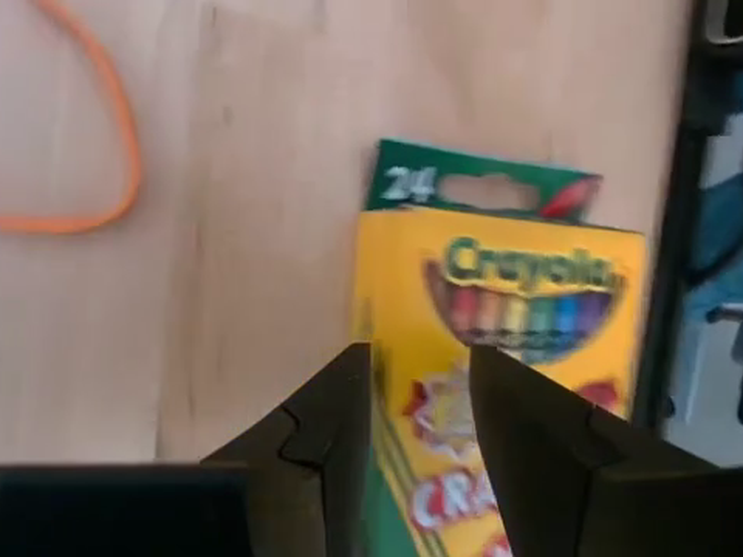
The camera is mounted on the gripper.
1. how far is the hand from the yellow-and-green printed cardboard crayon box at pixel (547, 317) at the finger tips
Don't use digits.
Three centimetres
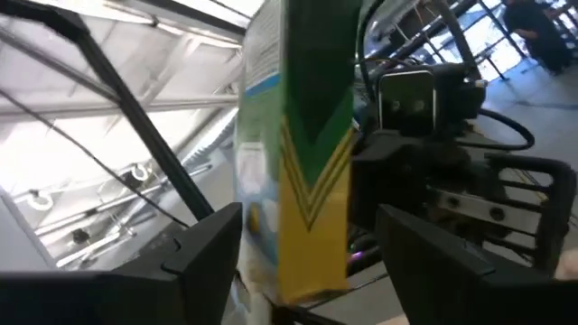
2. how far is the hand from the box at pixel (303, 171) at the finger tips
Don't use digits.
Two centimetres
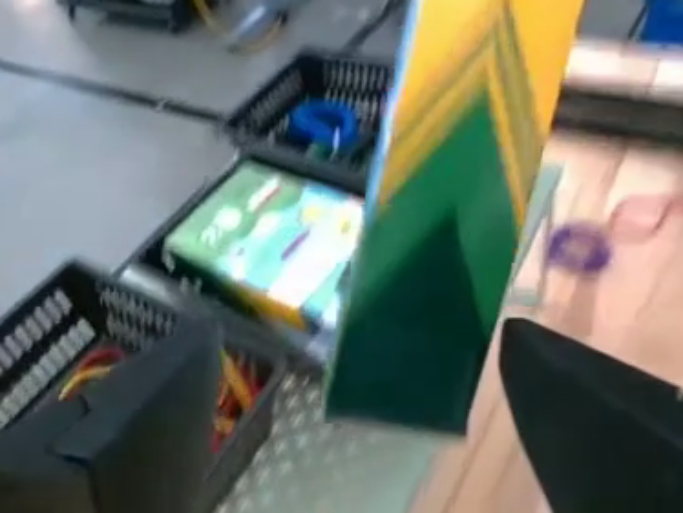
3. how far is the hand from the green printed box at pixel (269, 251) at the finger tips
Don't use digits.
Twenty centimetres
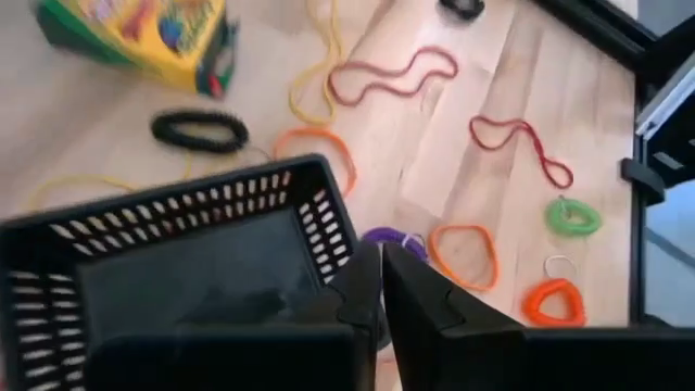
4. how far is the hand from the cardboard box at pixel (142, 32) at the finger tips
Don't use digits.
Twenty-two centimetres
